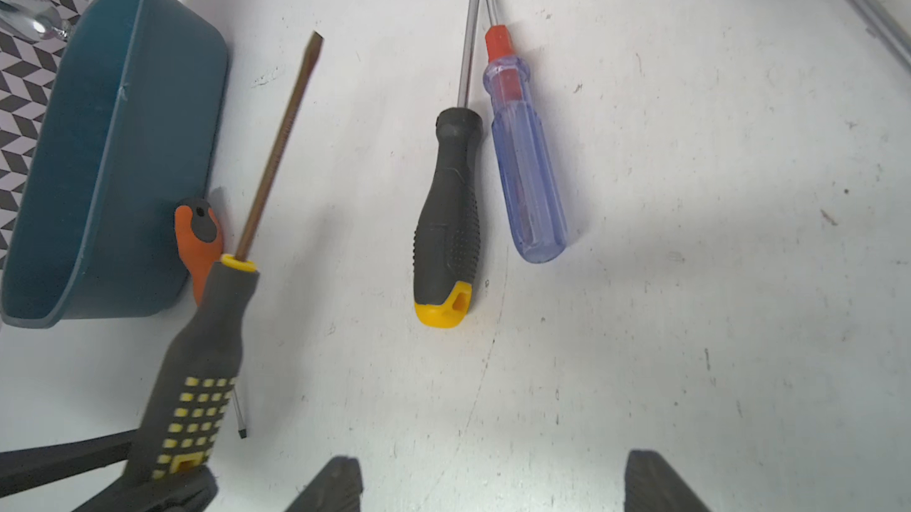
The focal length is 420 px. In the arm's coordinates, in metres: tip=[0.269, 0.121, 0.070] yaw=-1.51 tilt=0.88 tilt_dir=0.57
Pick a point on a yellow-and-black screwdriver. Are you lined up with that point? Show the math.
Yellow-and-black screwdriver: pixel (449, 225)
Going straight down, the gripper lands at: (568, 430)
Gap right in the image ≈ -0.035 m
Gap up in the image ≈ 0.068 m
Image right, in the arm's axes = (cos(yaw), sin(yaw)) = (cos(-1.51), sin(-1.51)) = (0.061, -0.998)
Image up, in the arm's axes = (-sin(yaw), cos(yaw)) = (0.998, 0.061)
Move = gap right × image right + gap up × image up = -0.035 × (0.061, -0.998) + 0.068 × (0.998, 0.061) = (0.066, 0.039) m
Goal = tip + move = (0.269, 0.121) + (0.066, 0.039) = (0.335, 0.160) m
Distance to move = √(0.066² + 0.039²) = 0.077 m
Lined up (within 0.02 m)? 0.077 ≥ 0.02, so no
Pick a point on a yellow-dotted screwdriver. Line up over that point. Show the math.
Yellow-dotted screwdriver: pixel (194, 385)
Going straight down, the gripper lands at: (568, 430)
Gap right in the image ≈ -0.128 m
Gap up in the image ≈ 0.012 m
Image right, in the arm's axes = (cos(yaw), sin(yaw)) = (cos(-1.51), sin(-1.51)) = (0.061, -0.998)
Image up, in the arm's axes = (-sin(yaw), cos(yaw)) = (0.998, 0.061)
Move = gap right × image right + gap up × image up = -0.128 × (0.061, -0.998) + 0.012 × (0.998, 0.061) = (0.004, 0.128) m
Goal = tip + move = (0.269, 0.121) + (0.004, 0.128) = (0.273, 0.249) m
Distance to move = √(0.004² + 0.128²) = 0.128 m
Lined up before the move (within 0.02 m)? 0.128 ≥ 0.02, so no
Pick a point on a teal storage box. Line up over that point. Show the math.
Teal storage box: pixel (123, 150)
Going straight down, the gripper lands at: (568, 430)
Gap right in the image ≈ -0.257 m
Gap up in the image ≈ 0.137 m
Image right, in the arm's axes = (cos(yaw), sin(yaw)) = (cos(-1.51), sin(-1.51)) = (0.061, -0.998)
Image up, in the arm's axes = (-sin(yaw), cos(yaw)) = (0.998, 0.061)
Move = gap right × image right + gap up × image up = -0.257 × (0.061, -0.998) + 0.137 × (0.998, 0.061) = (0.121, 0.265) m
Goal = tip + move = (0.269, 0.121) + (0.121, 0.265) = (0.390, 0.386) m
Distance to move = √(0.121² + 0.265²) = 0.291 m
Lined up before the move (within 0.02 m)? 0.291 ≥ 0.02, so no
